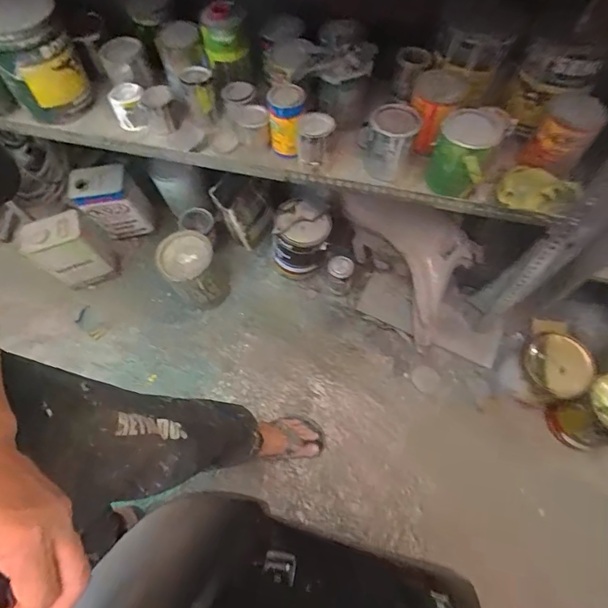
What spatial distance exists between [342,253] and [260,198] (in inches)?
12.66

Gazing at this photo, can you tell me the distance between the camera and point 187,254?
4.032ft

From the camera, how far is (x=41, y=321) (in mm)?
1340

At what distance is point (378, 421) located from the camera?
3.835 ft

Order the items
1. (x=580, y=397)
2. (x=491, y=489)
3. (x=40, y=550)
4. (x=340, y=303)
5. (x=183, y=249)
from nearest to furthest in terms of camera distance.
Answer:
(x=40, y=550) → (x=580, y=397) → (x=491, y=489) → (x=183, y=249) → (x=340, y=303)

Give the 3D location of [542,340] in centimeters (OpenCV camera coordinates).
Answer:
(60.0, 9.3, 103.2)

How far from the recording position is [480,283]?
1.261 metres

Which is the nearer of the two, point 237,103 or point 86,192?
point 237,103

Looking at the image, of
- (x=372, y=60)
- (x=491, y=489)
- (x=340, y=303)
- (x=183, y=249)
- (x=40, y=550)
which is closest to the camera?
(x=40, y=550)

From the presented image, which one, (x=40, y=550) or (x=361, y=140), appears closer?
(x=40, y=550)

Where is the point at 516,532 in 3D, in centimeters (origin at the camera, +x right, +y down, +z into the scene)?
(53.0, 56.8, 102.5)

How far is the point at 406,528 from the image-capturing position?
3.453 feet

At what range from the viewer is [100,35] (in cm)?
101.2

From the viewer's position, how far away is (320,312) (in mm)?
1356

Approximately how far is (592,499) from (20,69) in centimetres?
162.3

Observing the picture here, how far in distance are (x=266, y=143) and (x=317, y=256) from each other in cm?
41.8

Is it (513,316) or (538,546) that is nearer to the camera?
(538,546)

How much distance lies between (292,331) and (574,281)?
0.815m

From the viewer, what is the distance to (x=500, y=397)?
1.141 m

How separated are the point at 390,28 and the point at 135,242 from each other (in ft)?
3.494

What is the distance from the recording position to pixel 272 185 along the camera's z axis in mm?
1286

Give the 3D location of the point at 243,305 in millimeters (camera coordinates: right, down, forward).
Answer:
(-205, 5, 1386)

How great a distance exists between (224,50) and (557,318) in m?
1.224
